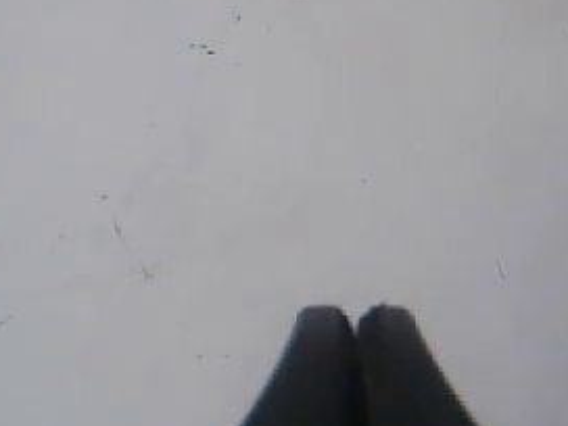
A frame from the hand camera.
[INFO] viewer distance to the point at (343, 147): 28.4 cm.
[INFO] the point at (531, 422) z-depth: 23.1 cm.
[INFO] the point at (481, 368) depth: 24.0 cm.
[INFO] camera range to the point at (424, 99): 29.1 cm.
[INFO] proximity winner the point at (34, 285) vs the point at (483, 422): The point at (483, 422).
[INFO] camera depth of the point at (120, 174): 28.8 cm.
